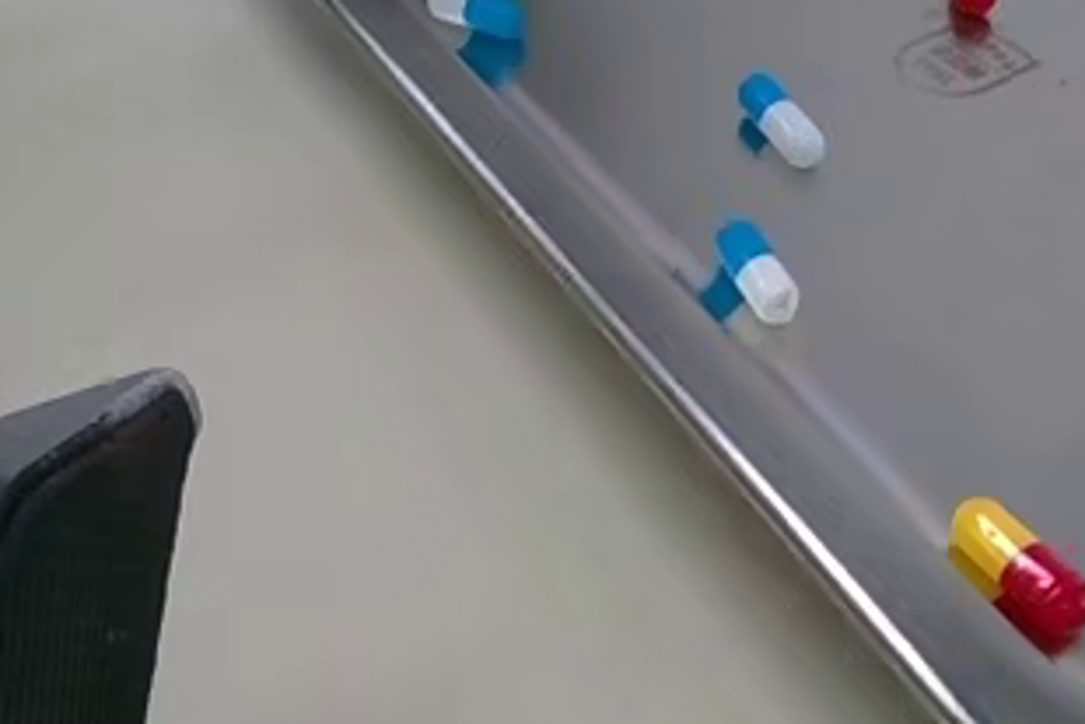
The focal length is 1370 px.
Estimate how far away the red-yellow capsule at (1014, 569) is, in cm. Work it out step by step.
Real size ≈ 2.0 cm
Edge pixels: (956, 511), (1079, 635)
Size in the image = √((1079 - 956)² + (635 - 511)²) = 175 px
Depth = focal length × real size / size in the image = 1370 × 2.0 / 175 = 15.7 cm
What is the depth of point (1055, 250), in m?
0.213
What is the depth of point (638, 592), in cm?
17.5
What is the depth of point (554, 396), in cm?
20.1
